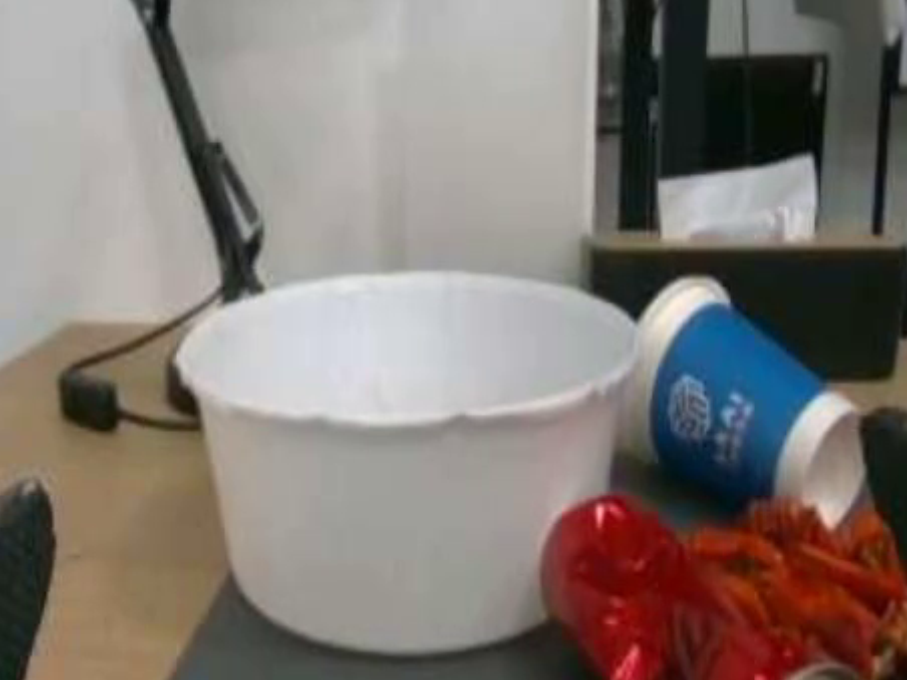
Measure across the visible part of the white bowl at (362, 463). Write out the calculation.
Real span ≈ 17.6 cm
Endpoints: (211, 463), (609, 463)
Apparent span = 609 - 211 = 398 px
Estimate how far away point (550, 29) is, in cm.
76.3
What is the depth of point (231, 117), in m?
0.878
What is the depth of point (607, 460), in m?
0.436
